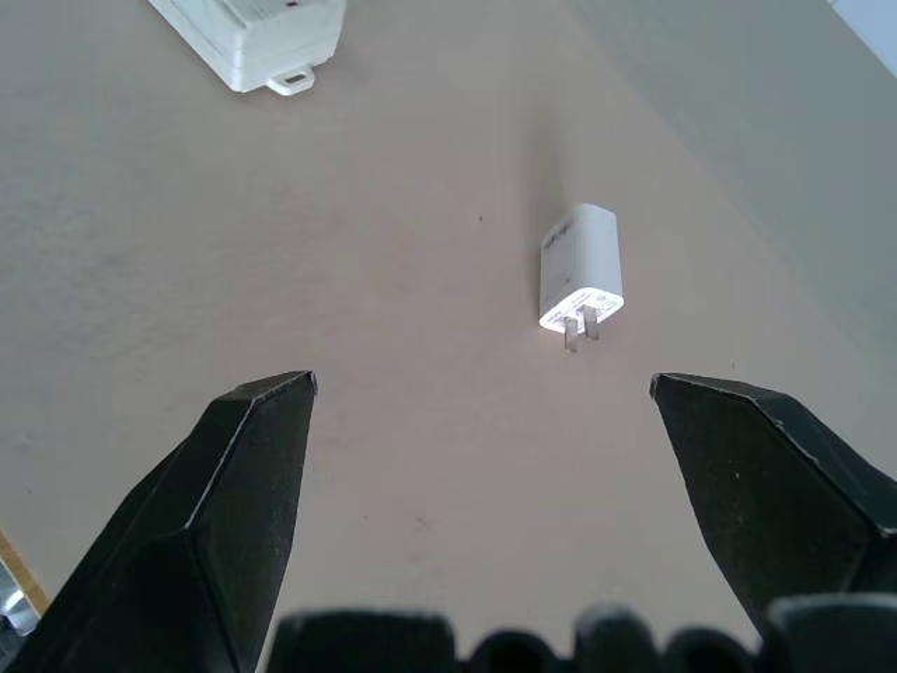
Give the depth of the white charger relative to the camera.

about 23.8 cm

